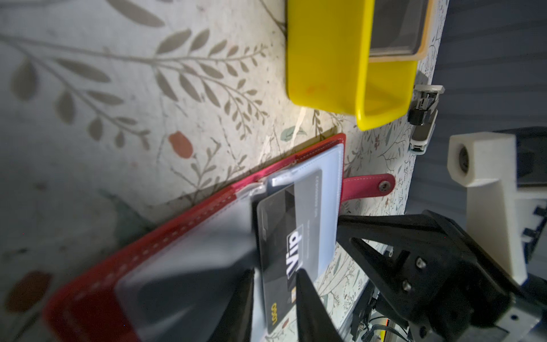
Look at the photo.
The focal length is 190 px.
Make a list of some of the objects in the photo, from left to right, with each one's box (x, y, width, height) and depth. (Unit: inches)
- black VIP card: [257, 170, 65, 163]; 4.0 in
- yellow plastic container: [287, 0, 130, 131]; 2.9 in

